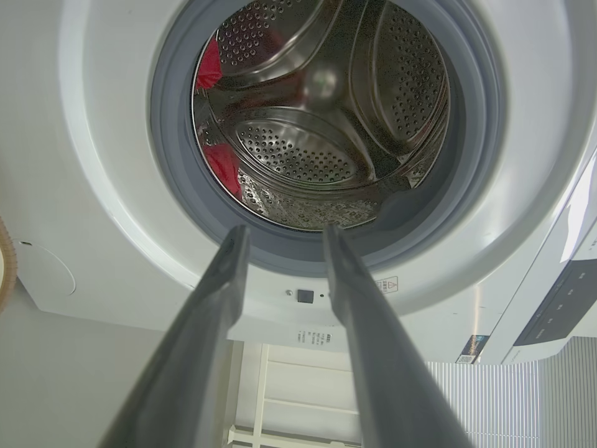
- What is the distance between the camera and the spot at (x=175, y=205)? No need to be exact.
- 37 cm.
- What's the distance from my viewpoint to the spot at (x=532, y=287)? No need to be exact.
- 36 cm.
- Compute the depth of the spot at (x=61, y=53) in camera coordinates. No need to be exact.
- 27 cm.
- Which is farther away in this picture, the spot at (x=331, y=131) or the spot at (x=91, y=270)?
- The spot at (x=331, y=131).
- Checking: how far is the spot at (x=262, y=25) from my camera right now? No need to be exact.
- 59 cm.
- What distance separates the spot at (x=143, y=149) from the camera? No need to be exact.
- 33 cm.
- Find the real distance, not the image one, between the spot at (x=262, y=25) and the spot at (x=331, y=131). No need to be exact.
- 25 cm.
